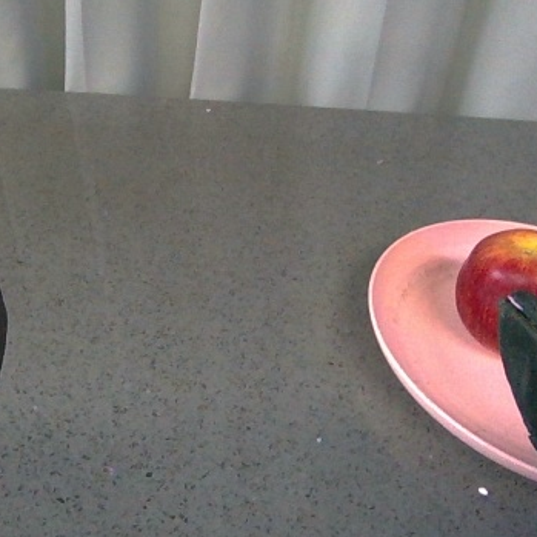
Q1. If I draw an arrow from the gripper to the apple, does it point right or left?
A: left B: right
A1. B

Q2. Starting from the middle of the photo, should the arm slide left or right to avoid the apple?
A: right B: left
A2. B

